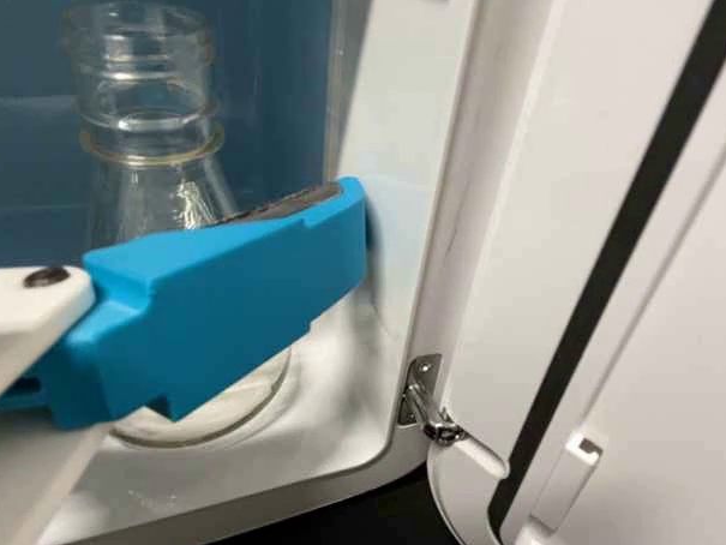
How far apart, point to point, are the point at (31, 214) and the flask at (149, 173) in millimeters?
179
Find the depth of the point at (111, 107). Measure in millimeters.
128
